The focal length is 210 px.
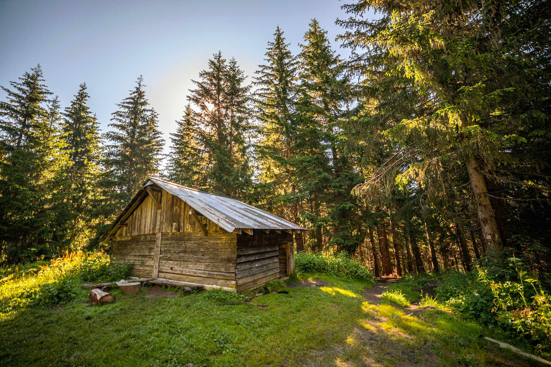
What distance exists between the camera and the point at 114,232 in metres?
12.8

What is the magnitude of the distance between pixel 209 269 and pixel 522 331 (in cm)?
956

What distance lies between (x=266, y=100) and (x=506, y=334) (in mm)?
21242

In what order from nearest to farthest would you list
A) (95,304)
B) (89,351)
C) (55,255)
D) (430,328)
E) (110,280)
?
(89,351) → (430,328) → (95,304) → (110,280) → (55,255)

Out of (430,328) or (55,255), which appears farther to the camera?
(55,255)

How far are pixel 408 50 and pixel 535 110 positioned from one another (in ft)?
14.6

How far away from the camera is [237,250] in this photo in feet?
28.3

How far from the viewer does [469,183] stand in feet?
31.0

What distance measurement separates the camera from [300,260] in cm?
1438

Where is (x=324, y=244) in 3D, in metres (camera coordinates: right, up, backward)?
(4.57, -5.67, -19.27)

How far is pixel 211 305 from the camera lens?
6.97 meters

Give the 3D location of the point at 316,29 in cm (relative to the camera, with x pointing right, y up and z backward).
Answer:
(405, 1511, -2016)

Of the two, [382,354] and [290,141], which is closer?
[382,354]

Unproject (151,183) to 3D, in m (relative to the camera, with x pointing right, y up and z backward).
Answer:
(-6.56, 0.01, -10.88)

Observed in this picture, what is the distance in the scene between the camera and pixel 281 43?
21328 millimetres

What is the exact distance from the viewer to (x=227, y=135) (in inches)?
806

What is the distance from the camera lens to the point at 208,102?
21.4 metres

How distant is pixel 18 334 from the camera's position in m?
4.91

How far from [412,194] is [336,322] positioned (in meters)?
13.0

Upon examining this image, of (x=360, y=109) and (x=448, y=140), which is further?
(x=360, y=109)

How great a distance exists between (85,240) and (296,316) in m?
21.9

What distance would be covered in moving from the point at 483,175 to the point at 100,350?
14.1 meters

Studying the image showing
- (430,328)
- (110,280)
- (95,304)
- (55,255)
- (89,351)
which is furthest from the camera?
(55,255)
